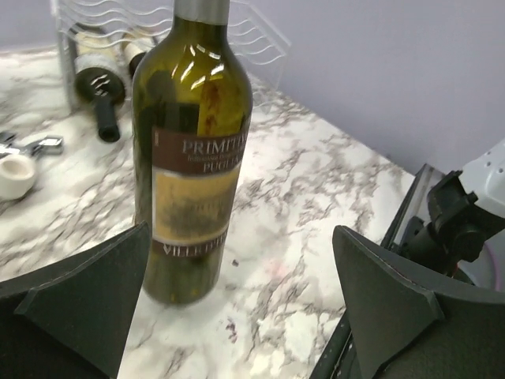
Operator: Were the bottle seen at 192,103 swapped with the white cap seen at 18,169, would the bottle seen at 192,103 move toward the left side of the frame?
Robot: Yes.
Operator: The white cap seen at 18,169 would end up on which side, right or left, if the picture were turned through 180°?
Robot: Right.
